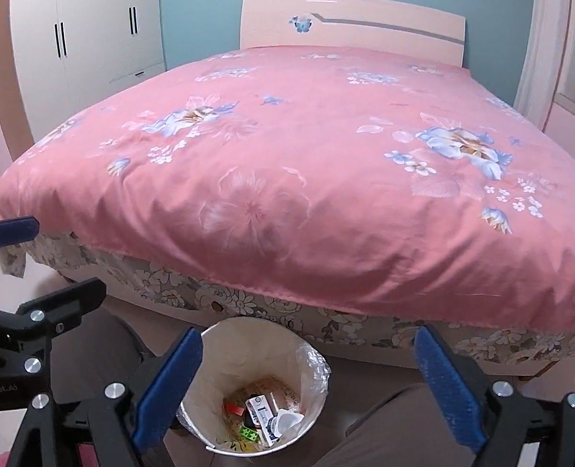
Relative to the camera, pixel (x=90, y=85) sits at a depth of 167.6 cm.
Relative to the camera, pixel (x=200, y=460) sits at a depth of 51.9 cm.
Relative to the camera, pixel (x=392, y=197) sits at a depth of 35.7 cm.
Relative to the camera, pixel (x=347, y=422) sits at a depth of 59.3 cm.
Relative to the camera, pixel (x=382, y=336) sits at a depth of 44.7 cm.
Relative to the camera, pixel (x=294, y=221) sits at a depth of 37.3 cm.
